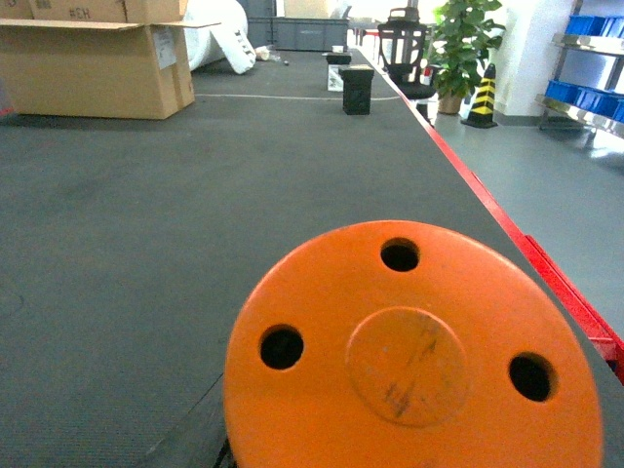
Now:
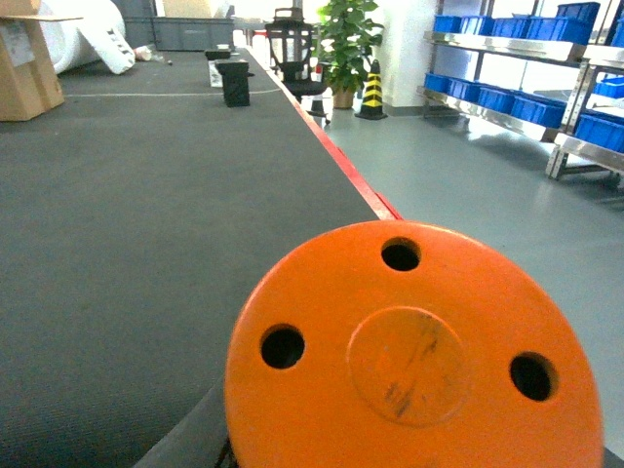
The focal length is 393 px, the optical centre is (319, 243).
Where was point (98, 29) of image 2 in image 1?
[228, 31]
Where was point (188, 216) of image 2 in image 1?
hidden
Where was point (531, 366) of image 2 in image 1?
on the gripper
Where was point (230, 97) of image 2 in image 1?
[351, 104]
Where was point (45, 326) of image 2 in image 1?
[184, 350]
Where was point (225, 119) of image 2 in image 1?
[345, 127]
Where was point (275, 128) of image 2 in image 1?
[397, 141]
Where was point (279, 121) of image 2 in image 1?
[400, 133]
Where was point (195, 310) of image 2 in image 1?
hidden
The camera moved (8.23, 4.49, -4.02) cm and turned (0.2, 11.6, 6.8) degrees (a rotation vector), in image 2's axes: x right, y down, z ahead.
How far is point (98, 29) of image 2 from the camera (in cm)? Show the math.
Match in image 1: (228, 31)
Lens distortion: small
With the camera's turn undone = (228, 31) rotated by (-0.2, -11.6, -6.8) degrees = (112, 34)
Parallax in x = 112 - 98 = 14 px
Pixels from centre = 112 - 319 = -207 px
Depth = (focal length * move right - pixels from centre * move ahead) / parallax = (393 * 8.23 - (-207) * (-4.02)) / 14 = (3234.39 - 832.14) / 14 = 2402.25 / 14 = 171.6 cm
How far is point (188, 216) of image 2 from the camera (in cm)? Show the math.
Match in image 1: hidden, so can't triangulate
Estimated depth ~ 62.0 cm
